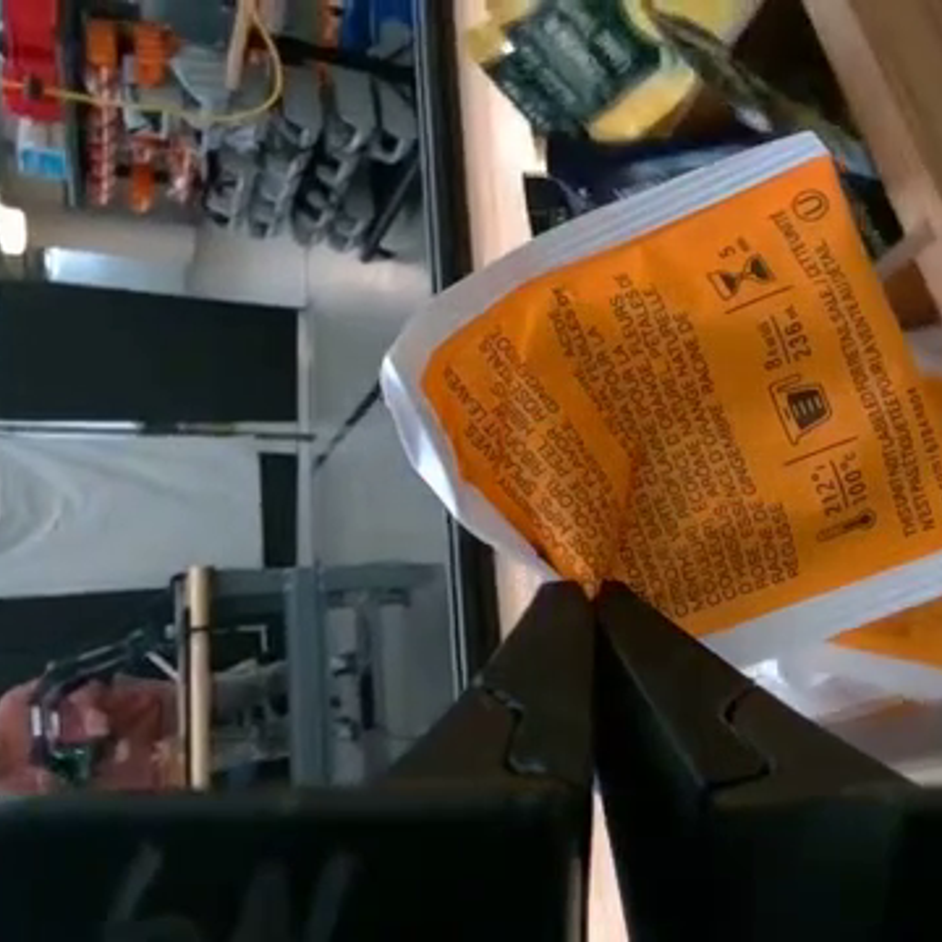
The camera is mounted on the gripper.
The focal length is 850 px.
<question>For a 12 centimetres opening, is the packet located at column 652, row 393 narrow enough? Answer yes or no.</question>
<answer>yes</answer>
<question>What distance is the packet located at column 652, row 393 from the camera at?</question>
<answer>approximately 0.111 metres</answer>
